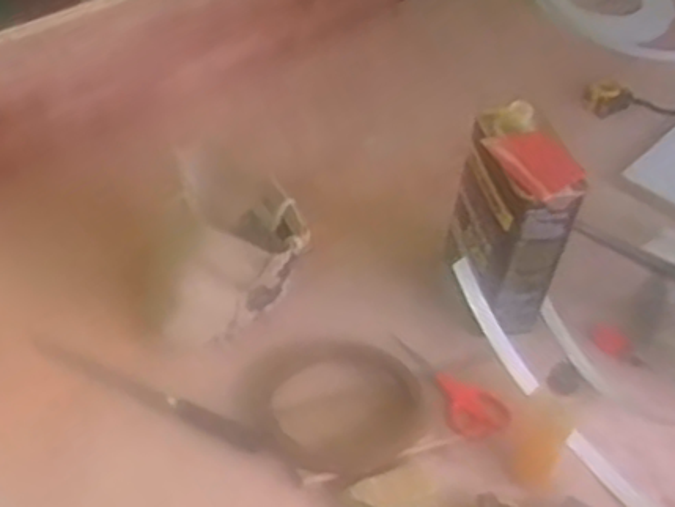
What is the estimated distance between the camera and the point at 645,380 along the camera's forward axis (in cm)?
109.0

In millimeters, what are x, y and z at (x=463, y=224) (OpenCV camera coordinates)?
(157, -36, 1141)

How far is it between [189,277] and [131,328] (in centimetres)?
9.4

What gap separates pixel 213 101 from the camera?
1.354 metres

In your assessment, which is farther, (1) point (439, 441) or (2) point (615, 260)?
(2) point (615, 260)

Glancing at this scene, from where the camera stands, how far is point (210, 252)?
1047mm

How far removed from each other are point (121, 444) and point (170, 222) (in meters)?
0.261

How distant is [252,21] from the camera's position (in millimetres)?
1393

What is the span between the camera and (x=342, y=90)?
1442 millimetres

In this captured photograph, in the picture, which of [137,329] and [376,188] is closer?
[137,329]

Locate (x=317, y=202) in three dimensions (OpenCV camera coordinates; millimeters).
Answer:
(-32, -79, 1391)

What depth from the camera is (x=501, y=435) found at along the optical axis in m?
1.026

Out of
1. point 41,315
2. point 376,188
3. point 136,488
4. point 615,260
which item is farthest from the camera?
point 376,188

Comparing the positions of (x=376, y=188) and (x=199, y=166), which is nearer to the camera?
(x=199, y=166)

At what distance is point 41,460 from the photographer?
0.986 metres

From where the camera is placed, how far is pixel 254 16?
4.574 feet

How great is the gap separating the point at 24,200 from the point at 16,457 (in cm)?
39.4

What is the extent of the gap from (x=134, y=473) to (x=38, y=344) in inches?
8.10

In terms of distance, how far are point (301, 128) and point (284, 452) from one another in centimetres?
58.8

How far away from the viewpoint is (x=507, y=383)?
3.478ft

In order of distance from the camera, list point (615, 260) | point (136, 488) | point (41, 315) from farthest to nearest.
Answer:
1. point (615, 260)
2. point (41, 315)
3. point (136, 488)

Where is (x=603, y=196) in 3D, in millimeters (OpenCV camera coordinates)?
(378, -82, 1303)

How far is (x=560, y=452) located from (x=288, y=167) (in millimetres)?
612
